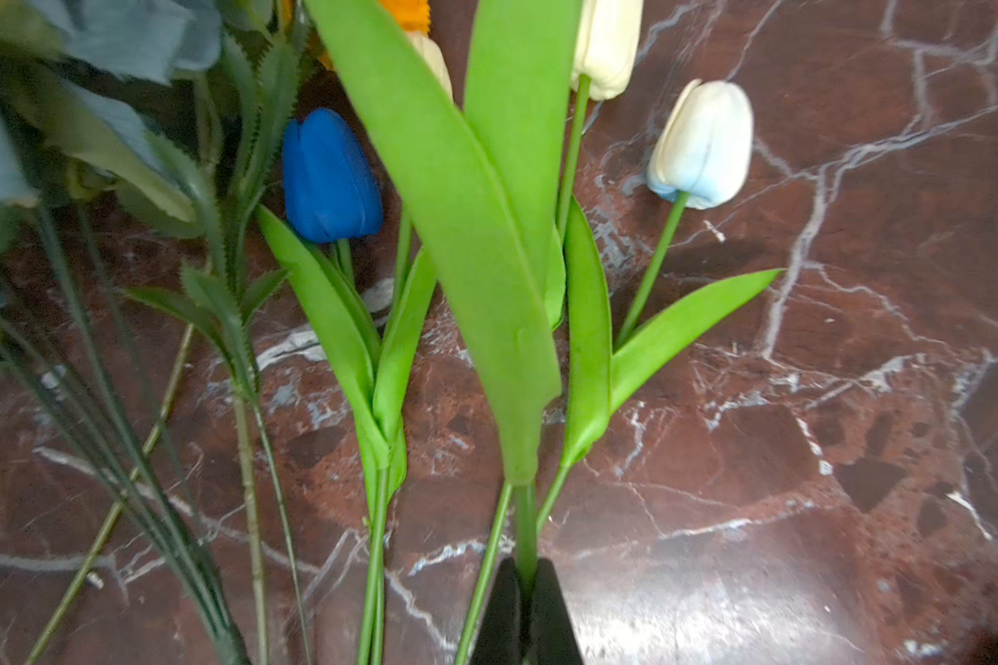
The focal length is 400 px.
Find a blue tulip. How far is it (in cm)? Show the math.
Position in the image: (335, 209)
Edges: (284, 182), (369, 167)
Apparent span = √((369 - 284)² + (182 - 167)²) = 86 px
True span ≈ 3.1 cm
Distance = focal length × true span / apparent span = 400 × 3.1 / 86 = 14.4 cm
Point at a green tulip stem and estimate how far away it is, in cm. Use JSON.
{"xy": [501, 507], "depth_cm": 18.2}
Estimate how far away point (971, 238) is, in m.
0.18
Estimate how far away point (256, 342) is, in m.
0.18
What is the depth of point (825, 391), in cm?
18.2
